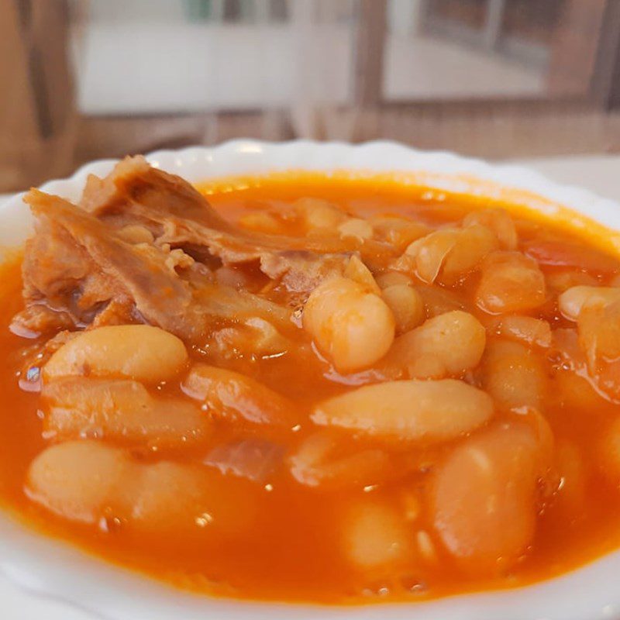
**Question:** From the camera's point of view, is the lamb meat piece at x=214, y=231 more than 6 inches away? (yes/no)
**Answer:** yes

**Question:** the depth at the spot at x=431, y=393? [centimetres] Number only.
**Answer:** 20.5

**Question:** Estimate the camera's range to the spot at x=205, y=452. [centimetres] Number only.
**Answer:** 20.2

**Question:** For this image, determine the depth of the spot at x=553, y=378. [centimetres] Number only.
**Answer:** 22.1

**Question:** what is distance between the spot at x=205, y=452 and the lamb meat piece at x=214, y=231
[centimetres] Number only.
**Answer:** 6.5

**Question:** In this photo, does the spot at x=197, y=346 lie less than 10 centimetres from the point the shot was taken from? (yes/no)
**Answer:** no

